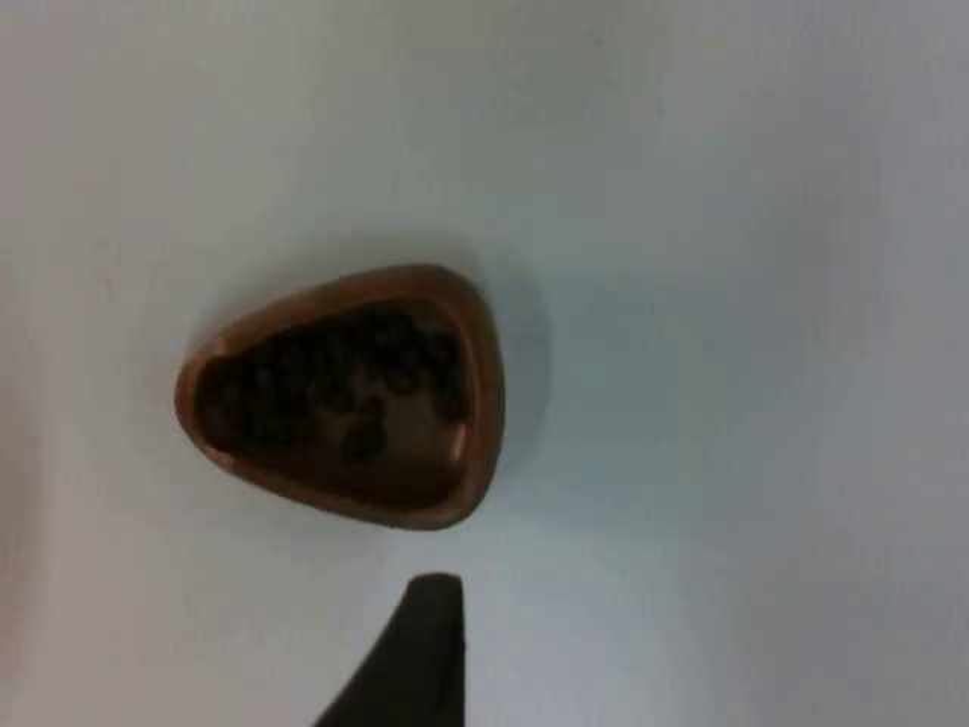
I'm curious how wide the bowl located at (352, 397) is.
2.8 inches

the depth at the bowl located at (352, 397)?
10.9 inches

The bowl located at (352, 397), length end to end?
3.9 inches

